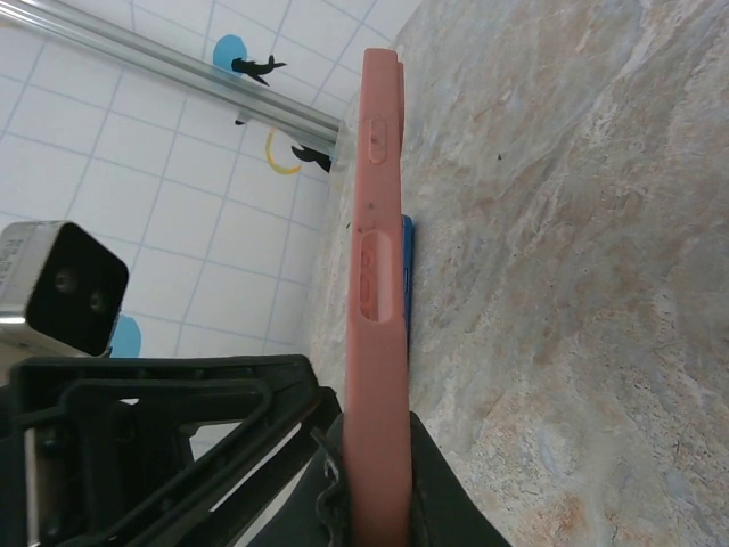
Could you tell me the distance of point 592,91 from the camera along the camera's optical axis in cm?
19.9

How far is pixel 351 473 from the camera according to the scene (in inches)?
2.77

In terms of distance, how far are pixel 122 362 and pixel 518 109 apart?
22.7 cm

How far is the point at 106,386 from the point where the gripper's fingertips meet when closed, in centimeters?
7.7

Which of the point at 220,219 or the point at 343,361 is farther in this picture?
the point at 220,219

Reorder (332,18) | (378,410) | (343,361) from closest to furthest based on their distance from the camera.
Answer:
1. (378,410)
2. (343,361)
3. (332,18)

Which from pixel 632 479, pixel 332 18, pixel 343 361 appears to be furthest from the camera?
pixel 332 18

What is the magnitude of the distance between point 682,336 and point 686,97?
86 mm

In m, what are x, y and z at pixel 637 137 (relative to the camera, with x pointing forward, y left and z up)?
(0.171, -0.104, 0.053)

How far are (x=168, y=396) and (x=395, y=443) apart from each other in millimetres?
82

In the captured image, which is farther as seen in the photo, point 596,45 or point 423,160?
point 423,160

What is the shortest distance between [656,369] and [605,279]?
0.127 feet

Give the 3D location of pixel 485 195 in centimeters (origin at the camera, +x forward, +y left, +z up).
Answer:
(25.4, -6.7, 4.5)

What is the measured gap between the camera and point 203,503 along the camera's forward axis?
10.8 centimetres

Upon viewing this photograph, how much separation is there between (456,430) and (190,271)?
1.446ft

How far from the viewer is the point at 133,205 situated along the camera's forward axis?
0.549 metres

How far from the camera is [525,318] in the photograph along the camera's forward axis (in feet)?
0.656

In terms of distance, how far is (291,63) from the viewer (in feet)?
1.887

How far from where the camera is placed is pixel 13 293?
140 mm

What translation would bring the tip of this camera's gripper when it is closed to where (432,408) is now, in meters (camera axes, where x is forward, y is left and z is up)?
(0.151, -0.033, -0.039)

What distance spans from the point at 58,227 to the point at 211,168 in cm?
47.8

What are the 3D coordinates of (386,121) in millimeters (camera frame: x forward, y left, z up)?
(116, -5, 40)

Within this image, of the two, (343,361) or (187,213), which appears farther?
(187,213)

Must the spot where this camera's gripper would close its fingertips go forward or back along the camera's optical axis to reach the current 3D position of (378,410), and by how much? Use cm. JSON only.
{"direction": "back", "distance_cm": 2.0}

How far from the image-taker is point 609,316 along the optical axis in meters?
0.161

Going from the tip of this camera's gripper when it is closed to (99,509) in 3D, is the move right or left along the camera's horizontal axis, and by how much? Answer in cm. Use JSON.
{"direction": "left", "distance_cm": 6.8}

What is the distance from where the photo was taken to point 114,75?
1.870 ft
